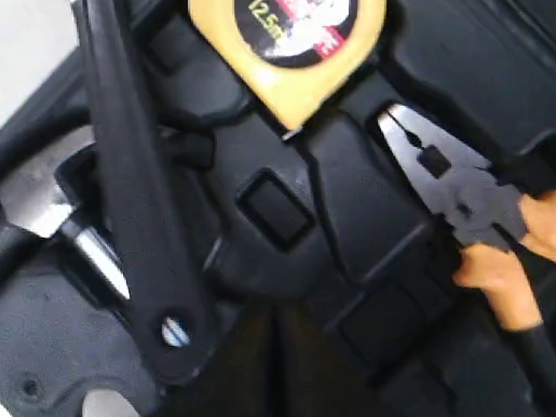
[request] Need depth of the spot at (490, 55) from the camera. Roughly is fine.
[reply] around 17cm
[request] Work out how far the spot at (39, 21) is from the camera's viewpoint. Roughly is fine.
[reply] around 21cm
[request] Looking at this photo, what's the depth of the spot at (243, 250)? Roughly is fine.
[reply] around 20cm
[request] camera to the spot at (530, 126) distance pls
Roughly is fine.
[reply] around 17cm
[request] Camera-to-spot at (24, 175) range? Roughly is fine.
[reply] around 19cm
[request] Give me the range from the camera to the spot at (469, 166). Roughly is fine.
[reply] around 19cm
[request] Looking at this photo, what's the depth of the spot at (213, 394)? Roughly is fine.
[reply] around 8cm
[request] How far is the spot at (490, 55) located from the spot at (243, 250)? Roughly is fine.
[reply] around 11cm
